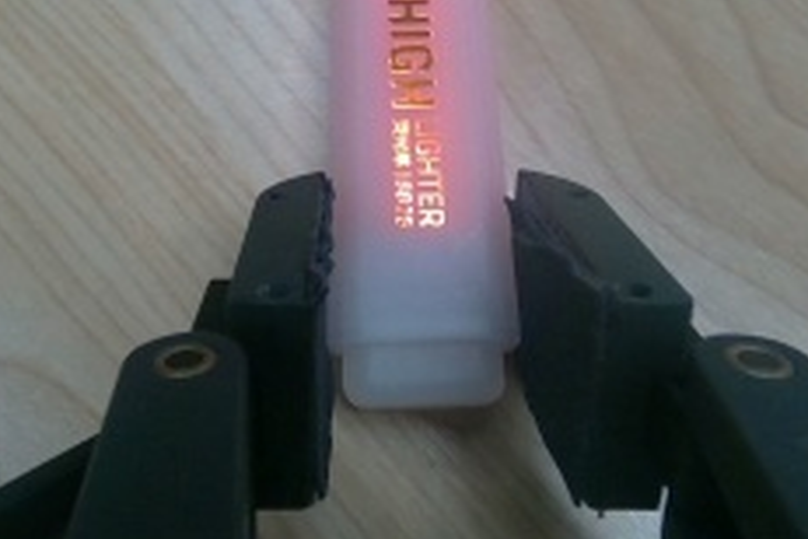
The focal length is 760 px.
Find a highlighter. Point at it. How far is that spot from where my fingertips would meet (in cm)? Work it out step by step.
Where the fingertips would meet: at (415, 236), depth ≈ 11.2 cm
Highlighter: at (421, 316), depth ≈ 8.6 cm
Forward = object depth - fingertip depth = 8.6 - 11.2 = -2.6 cm
Right of the fingertips ≈ -0.1 cm
Down from the fingertips ≈ 0.8 cm
Distance = √(forward² + right² + down²) = √((-2.6)² + (-0.1)² + 0.8²) = 2.7 cm
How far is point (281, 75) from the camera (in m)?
0.126
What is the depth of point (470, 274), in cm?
8.8
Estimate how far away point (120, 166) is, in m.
0.121
